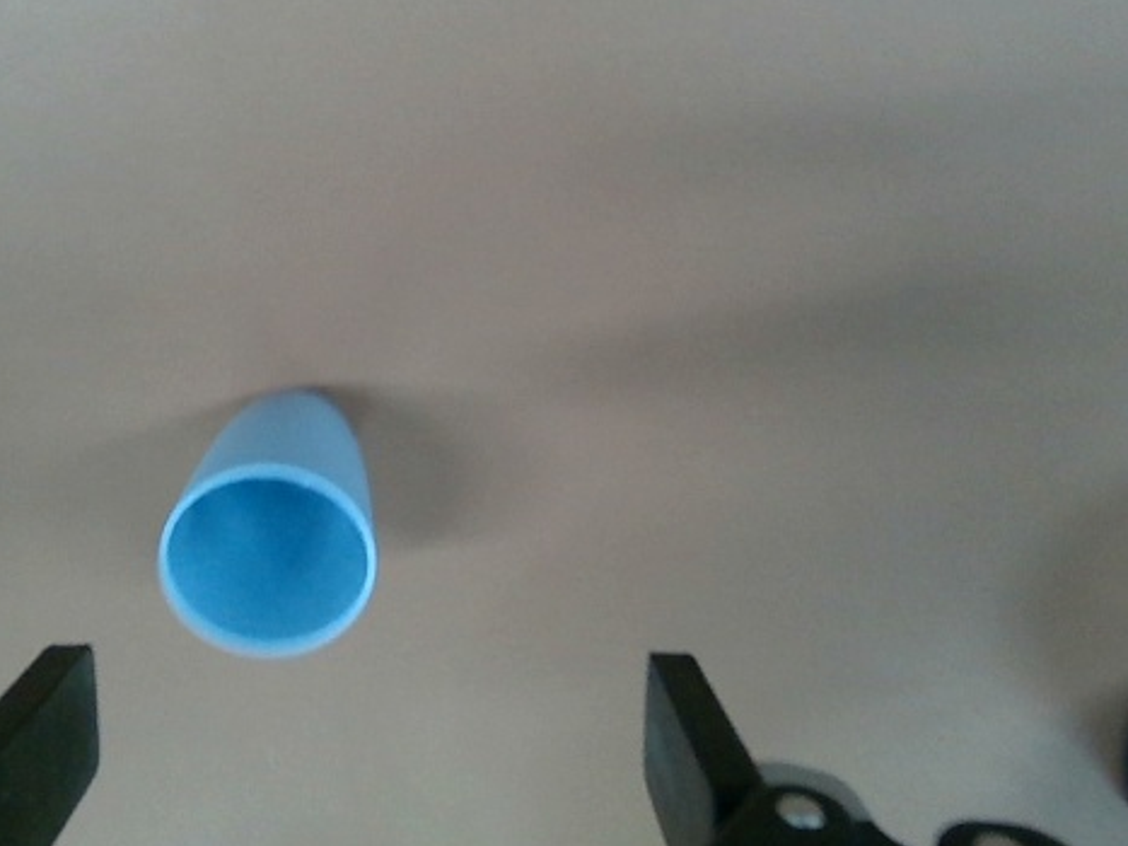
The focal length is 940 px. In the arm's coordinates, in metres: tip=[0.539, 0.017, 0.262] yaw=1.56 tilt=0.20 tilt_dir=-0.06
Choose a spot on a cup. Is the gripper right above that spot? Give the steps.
Cup: at (266, 559)
Spot straight below the gripper: (415, 283)
Error right in the image ≈ -0.064 m
Error up in the image ≈ -0.108 m
Image right, in the arm's axes = (cos(yaw), sin(yaw)) = (cos(1.56), sin(1.56)) = (0.011, 1.000)
Image up, in the arm's axes = (-sin(yaw), cos(yaw)) = (-1.000, 0.011)
Move = error right × image right + error up × image up = -0.064 × (0.011, 1.000) + (-0.108) × (-1.000, 0.011) = (0.107, -0.065) m
Goal = tip + move = (0.539, 0.017) + (0.107, -0.065) = (0.646, -0.048) m
Length of the move = √(0.107² + (-0.065)²) = 0.125 m
Lined up (within 0.02 m)? 0.125 ≥ 0.02, so no
